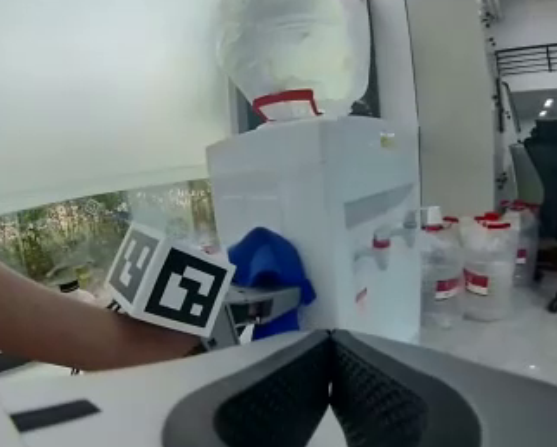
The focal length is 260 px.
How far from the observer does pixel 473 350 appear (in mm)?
818

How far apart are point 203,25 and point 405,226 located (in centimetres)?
99.8

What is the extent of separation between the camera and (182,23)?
79.5 centimetres

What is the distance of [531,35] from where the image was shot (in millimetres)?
3316

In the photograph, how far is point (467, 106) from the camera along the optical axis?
1.03 metres

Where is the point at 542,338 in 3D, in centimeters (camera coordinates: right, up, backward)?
(107.6, -52.5, -71.7)

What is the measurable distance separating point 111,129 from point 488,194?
1.59m

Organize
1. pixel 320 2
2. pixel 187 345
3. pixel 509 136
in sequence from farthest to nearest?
pixel 509 136, pixel 320 2, pixel 187 345

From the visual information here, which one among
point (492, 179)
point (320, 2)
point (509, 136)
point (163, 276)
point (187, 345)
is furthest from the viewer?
point (509, 136)

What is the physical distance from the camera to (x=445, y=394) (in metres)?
0.06

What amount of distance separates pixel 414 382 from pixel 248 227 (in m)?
0.35

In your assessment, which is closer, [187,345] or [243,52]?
[187,345]

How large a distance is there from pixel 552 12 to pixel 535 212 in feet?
20.26

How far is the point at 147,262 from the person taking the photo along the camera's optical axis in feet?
0.62

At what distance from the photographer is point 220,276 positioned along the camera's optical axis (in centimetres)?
21.7

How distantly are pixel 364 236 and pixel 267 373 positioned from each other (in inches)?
11.08

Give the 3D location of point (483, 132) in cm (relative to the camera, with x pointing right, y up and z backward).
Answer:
(100.2, 45.3, -100.1)

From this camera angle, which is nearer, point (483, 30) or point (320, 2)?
point (320, 2)

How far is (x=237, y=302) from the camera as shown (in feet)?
0.78

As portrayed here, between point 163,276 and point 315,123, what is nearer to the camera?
point 163,276

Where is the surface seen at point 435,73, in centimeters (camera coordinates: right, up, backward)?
(81.4, 81.5, -111.3)

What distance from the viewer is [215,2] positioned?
84.4 centimetres

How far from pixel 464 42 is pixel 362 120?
1321 mm
